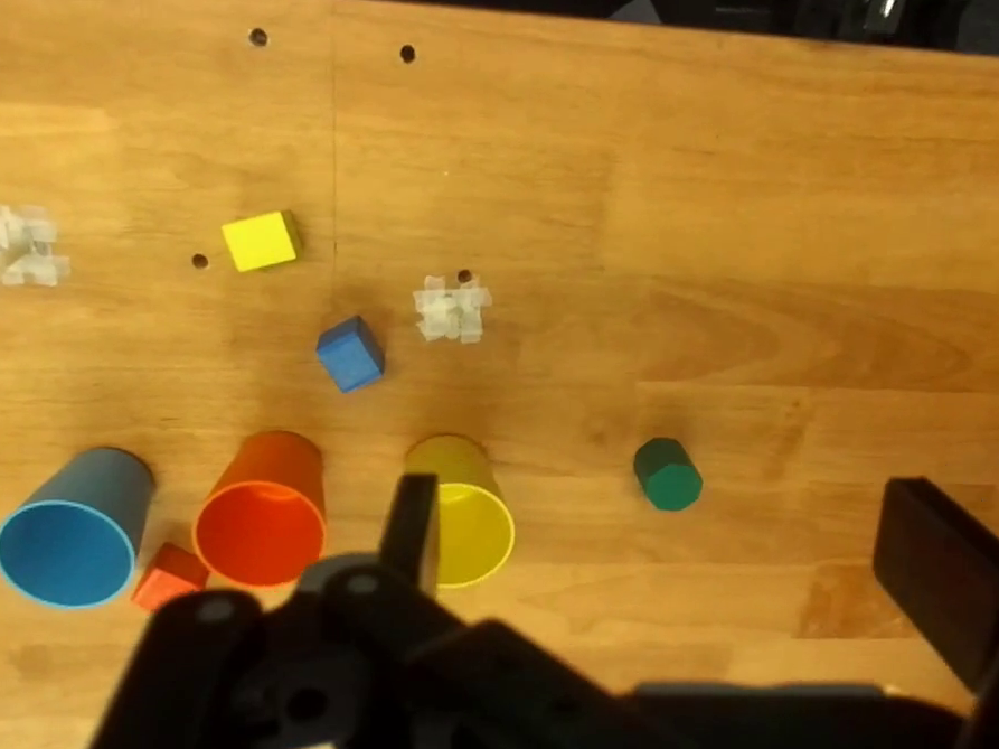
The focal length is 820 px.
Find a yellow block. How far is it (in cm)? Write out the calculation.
Pixel: (262, 240)
Endpoints: (227, 250), (298, 232)
Size in pixels = sqrt((298 - 227)^2 + (250 - 232)^2) = 73 px
True size ≈ 4.1 cm
Depth = focal length * true size / size in pixels = 820 * 4.1 / 73 = 46.1 cm
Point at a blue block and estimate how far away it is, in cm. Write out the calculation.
Pixel: (351, 357)
Endpoints: (333, 327), (370, 384)
Size in pixels = sqrt((370 - 333)^2 + (384 - 327)^2) = 68 px
True size ≈ 4.2 cm
Depth = focal length * true size / size in pixels = 820 * 4.2 / 68 = 50.6 cm
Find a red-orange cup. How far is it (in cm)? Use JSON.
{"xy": [262, 531], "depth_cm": 53.6}
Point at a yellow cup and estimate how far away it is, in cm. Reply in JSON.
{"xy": [478, 526], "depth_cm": 54.5}
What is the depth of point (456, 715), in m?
0.090
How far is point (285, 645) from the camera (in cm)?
11.1
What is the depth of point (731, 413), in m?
0.576
